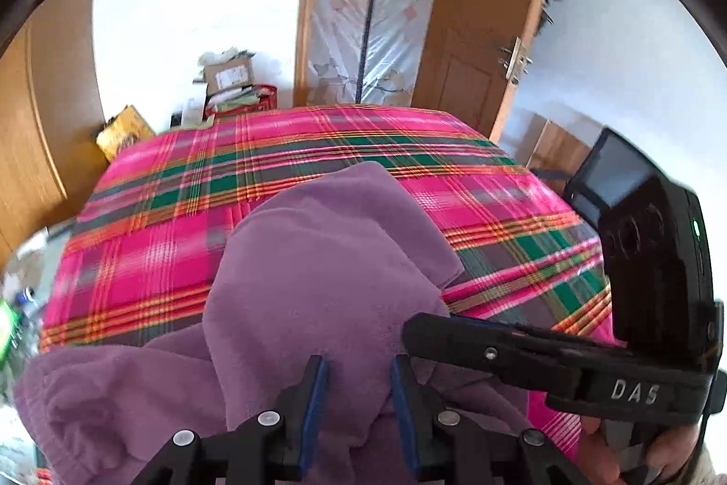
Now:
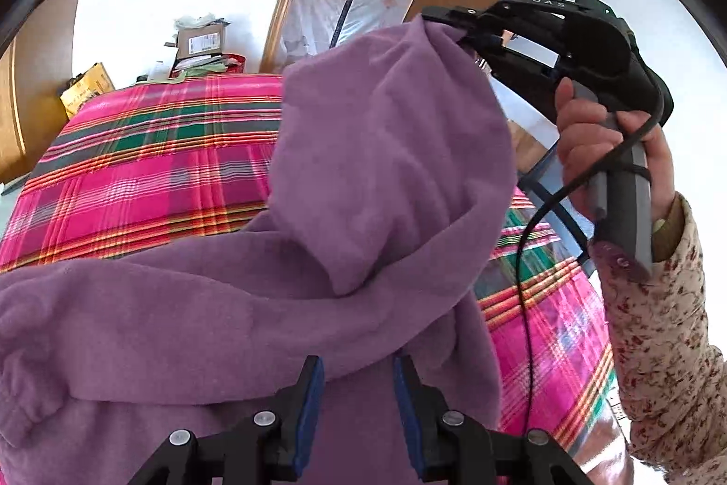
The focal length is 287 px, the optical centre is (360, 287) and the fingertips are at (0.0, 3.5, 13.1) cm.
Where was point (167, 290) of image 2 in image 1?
[205, 371]
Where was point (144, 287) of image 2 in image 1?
[185, 369]
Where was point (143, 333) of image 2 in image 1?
[187, 404]
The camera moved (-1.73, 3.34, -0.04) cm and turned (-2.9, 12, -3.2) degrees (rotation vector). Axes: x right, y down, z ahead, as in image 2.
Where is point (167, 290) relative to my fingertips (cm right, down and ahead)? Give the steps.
Same point in image 1: (205, 371)
Lens distortion: too large to triangulate
Depth by eye ≈ 12.9 cm
Right of the camera ≈ -10.3 cm
Down from the camera ≈ 0.1 cm
Offset = (right, down, depth) − fingertips = (-10.3, 0.1, 12.9) − (0.0, 3.5, 13.1) = (-10.3, -3.4, -0.2) cm
Between the fingers? no
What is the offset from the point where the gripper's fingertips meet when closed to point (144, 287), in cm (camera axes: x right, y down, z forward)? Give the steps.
Same point in image 1: (185, 369)
Lens distortion: too large to triangulate
Depth by eye ≈ 12.2 cm
Right of the camera ≈ -11.6 cm
Down from the camera ≈ 0.0 cm
Offset = (right, down, depth) − fingertips = (-11.6, 0.0, 12.2) − (0.0, 3.5, 13.1) = (-11.6, -3.5, -0.9) cm
Between the fingers? no
